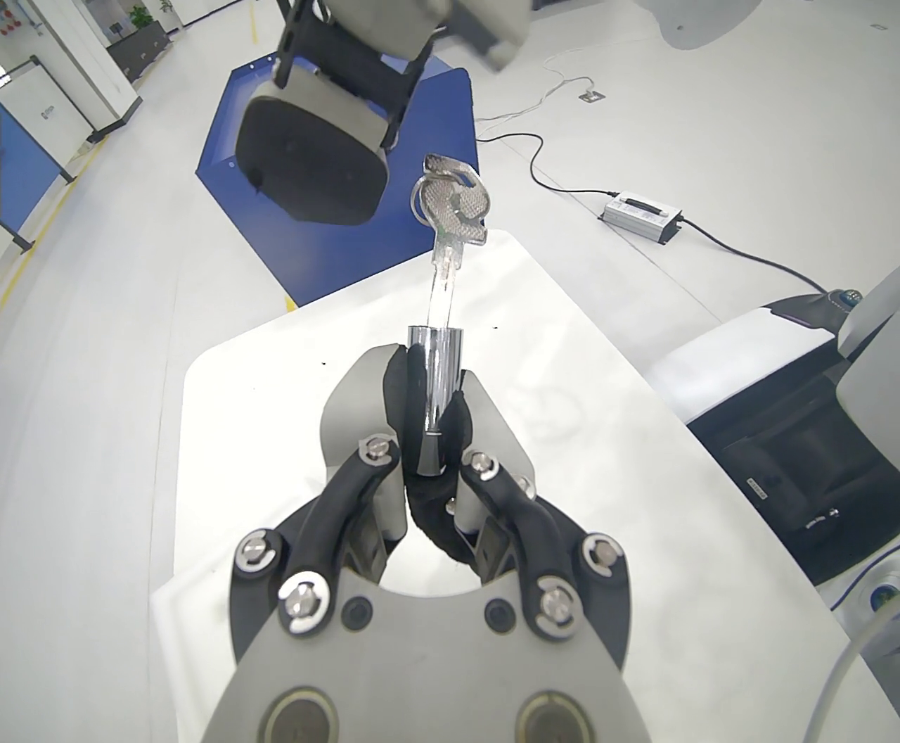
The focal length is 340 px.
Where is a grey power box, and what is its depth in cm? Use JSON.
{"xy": [654, 220], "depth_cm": 124.3}
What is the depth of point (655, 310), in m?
1.128
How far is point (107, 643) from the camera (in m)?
0.905
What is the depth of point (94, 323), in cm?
181.3
